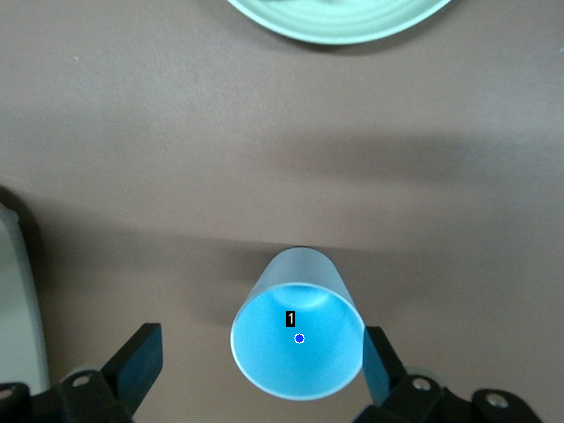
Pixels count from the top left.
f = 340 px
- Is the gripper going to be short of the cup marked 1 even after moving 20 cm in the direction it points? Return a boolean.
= False
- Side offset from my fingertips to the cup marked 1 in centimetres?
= 2.0 to the right
